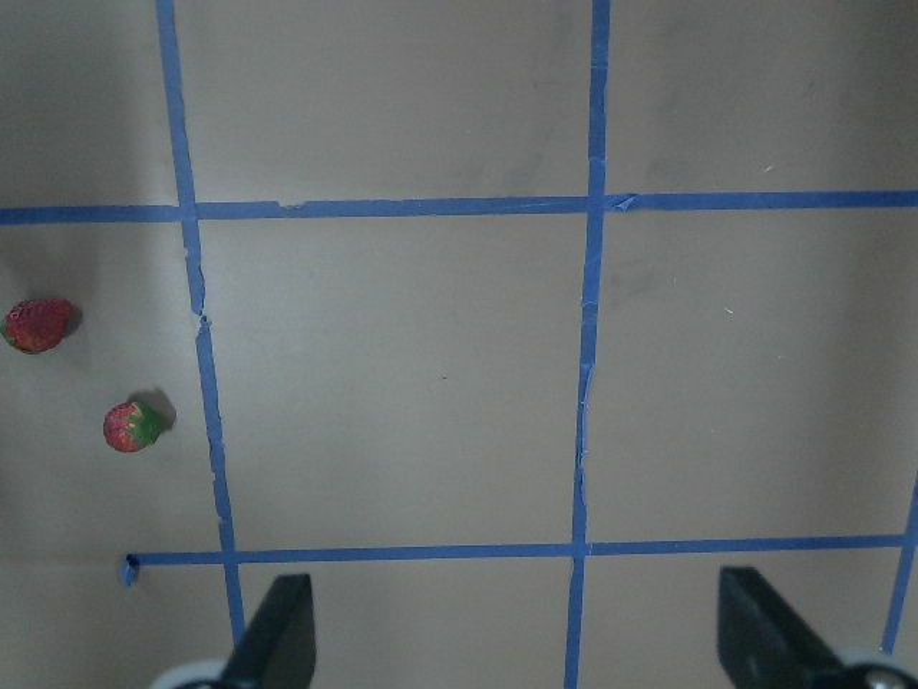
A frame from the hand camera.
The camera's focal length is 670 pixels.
- How far does the hand have to reach forward to get level with the strawberry @ (x=33, y=326)?
- Close to 23 cm.
- Which way to the strawberry @ (x=33, y=326) from the tool tip, left or right?
- It's left for the strawberry @ (x=33, y=326).
